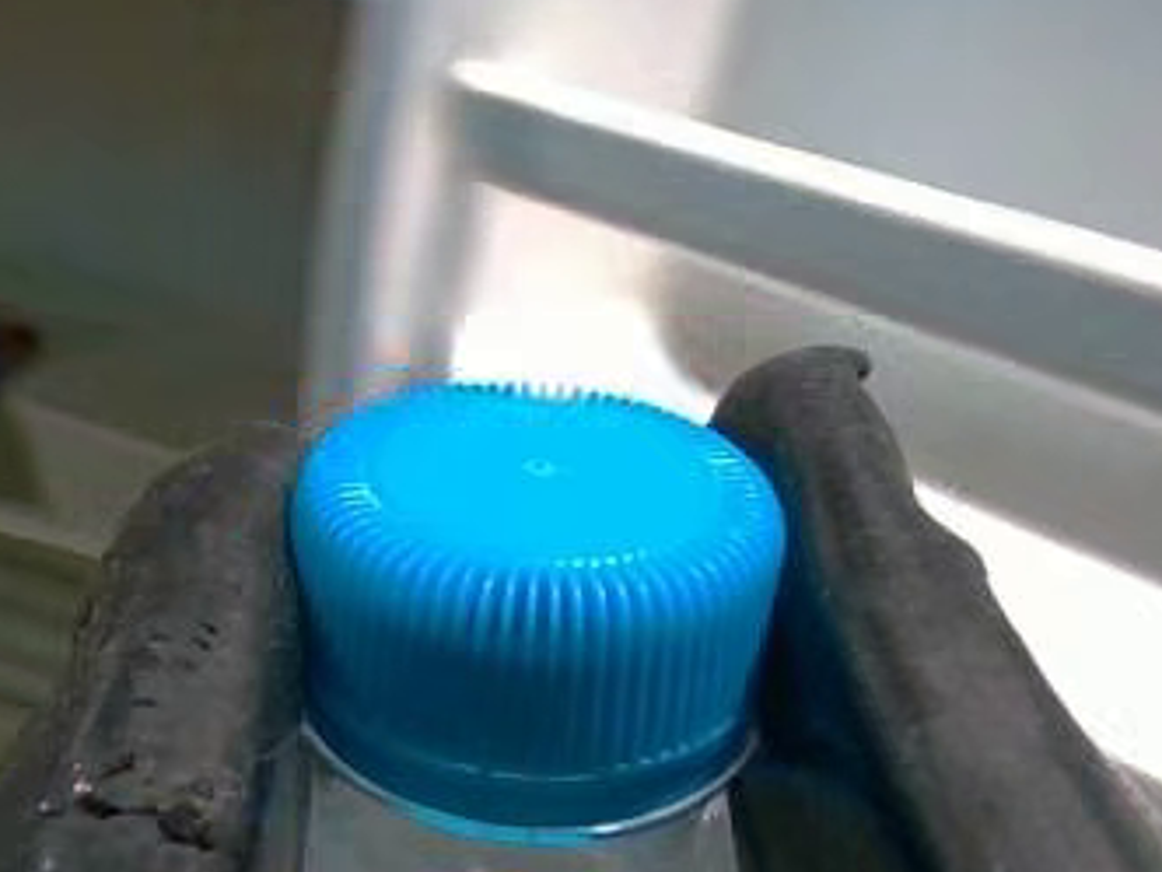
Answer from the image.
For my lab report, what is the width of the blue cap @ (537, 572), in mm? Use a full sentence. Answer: The blue cap @ (537, 572) measures 25 mm across.
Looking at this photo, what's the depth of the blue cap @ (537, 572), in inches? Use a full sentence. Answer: The blue cap @ (537, 572) sits 2.9 in from the camera.
